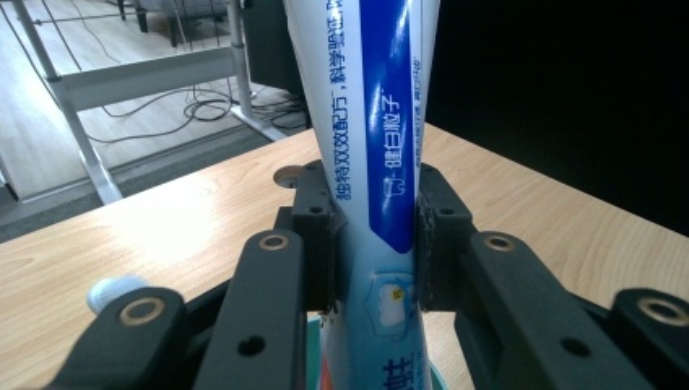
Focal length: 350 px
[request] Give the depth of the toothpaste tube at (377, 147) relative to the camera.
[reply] approximately 8.3 cm
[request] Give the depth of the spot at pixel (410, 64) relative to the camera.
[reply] approximately 8.0 cm
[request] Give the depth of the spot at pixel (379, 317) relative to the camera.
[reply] approximately 8.5 cm
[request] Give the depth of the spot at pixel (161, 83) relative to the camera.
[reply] approximately 141.2 cm
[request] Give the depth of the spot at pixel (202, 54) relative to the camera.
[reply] approximately 147.0 cm
